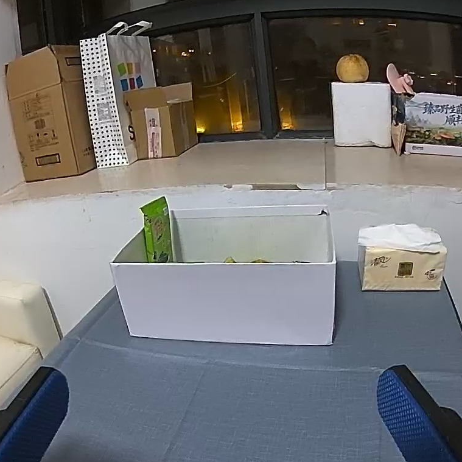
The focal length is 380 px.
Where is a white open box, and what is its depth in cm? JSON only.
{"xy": [226, 295], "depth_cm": 45.4}
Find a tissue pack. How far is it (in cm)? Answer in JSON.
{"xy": [401, 259], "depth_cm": 51.5}
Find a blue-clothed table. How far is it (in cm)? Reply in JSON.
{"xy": [245, 438], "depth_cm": 34.9}
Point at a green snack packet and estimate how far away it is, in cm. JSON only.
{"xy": [157, 231], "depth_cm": 58.4}
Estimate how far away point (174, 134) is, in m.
1.028
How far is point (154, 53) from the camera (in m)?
1.146
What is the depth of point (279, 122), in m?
1.158
